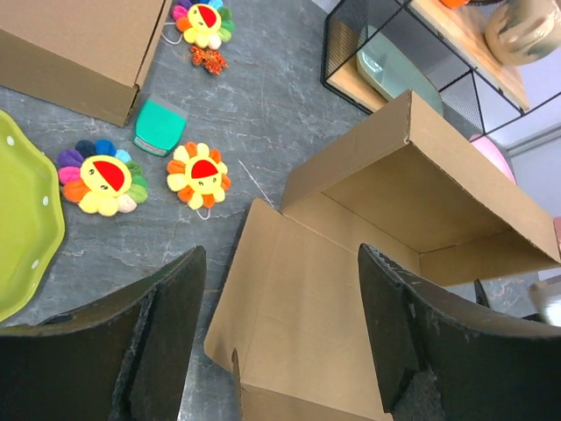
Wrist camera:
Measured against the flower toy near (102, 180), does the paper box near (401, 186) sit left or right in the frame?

right

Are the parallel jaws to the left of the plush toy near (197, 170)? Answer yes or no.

No

